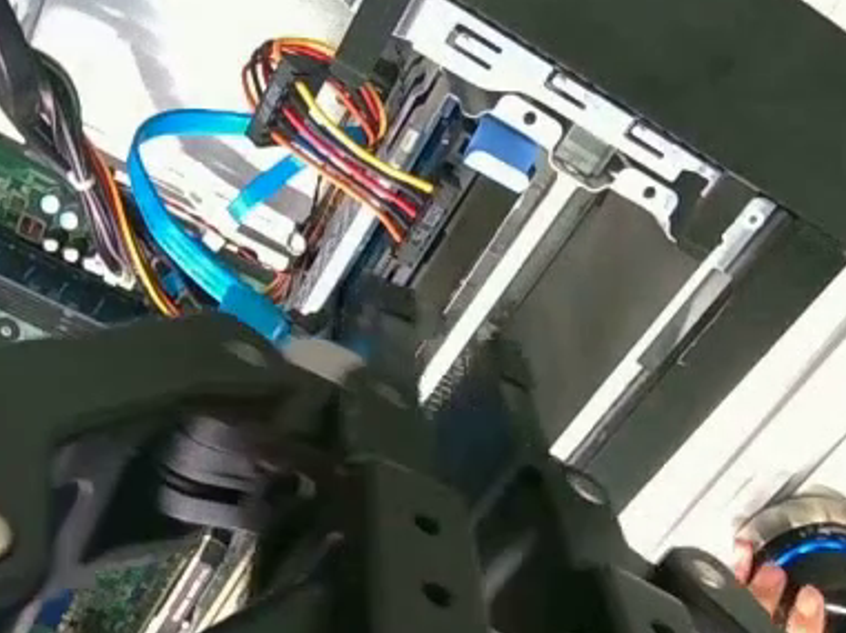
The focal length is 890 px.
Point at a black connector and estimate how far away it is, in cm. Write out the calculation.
Location: (298, 67)
Opposite edges: (262, 145), (309, 57)
Apparent size = √((309 − 262)² + (145 − 57)²) = 100 px
True size ≈ 2.5 cm
Distance = focal length × true size / apparent size = 890 × 2.5 / 100 = 22.2 cm
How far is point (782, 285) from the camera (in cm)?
21.5
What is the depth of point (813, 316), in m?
0.414
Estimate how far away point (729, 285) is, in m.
0.218
